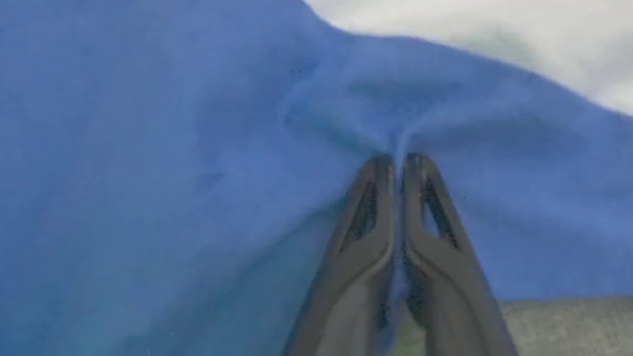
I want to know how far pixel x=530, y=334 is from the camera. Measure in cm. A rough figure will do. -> 10
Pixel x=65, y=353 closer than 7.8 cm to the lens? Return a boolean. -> false
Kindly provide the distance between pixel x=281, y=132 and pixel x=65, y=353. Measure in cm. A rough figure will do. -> 6
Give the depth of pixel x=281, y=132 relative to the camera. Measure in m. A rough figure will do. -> 0.11
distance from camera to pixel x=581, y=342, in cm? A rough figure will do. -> 10
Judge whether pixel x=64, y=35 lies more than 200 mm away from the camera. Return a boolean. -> false
